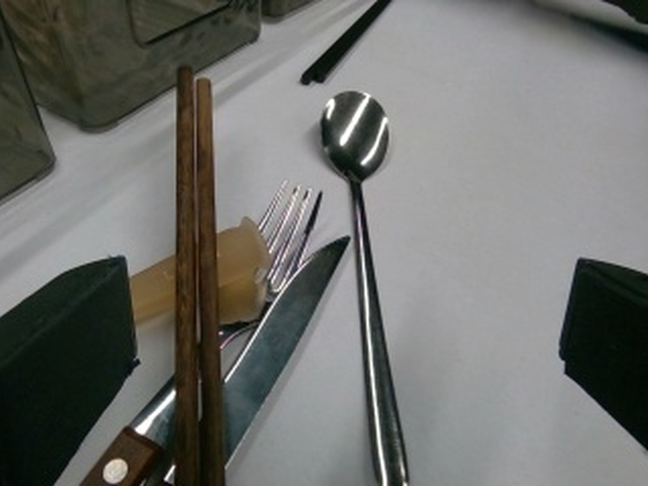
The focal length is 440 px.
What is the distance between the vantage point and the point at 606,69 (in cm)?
34.7

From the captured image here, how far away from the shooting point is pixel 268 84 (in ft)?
0.866

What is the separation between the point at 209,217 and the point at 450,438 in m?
0.106

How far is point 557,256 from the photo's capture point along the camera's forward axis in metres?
0.201

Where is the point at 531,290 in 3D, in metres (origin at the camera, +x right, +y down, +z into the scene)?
(0.086, 0.020, 0.185)

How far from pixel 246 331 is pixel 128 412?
0.043m

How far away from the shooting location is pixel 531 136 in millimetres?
266

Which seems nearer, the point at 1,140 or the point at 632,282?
the point at 632,282

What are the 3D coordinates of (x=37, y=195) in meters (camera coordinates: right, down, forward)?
(-0.121, -0.020, 0.180)

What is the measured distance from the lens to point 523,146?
0.843ft

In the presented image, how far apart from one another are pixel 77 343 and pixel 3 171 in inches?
5.50

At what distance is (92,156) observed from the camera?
0.200 metres

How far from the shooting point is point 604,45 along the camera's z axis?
0.381 metres

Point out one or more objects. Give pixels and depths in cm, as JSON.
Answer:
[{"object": "fork", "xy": [288, 217], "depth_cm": 19.2}, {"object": "spoon", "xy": [355, 122], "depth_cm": 22.0}, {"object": "wood-handled knife", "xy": [284, 312], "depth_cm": 15.5}]

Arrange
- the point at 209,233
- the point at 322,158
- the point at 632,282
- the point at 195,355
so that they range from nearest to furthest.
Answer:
the point at 632,282 < the point at 195,355 < the point at 209,233 < the point at 322,158

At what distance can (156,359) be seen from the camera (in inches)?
5.51

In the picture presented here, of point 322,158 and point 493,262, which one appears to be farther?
point 322,158

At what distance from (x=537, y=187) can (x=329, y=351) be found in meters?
0.152
